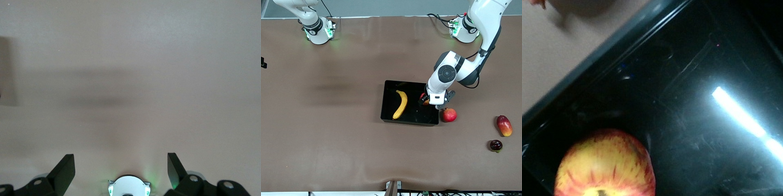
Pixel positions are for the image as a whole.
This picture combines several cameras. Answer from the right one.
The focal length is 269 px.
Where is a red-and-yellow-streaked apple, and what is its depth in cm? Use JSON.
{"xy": [605, 184], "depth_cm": 16.0}
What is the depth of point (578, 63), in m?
0.21
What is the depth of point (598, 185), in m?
0.16
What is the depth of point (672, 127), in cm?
22.0
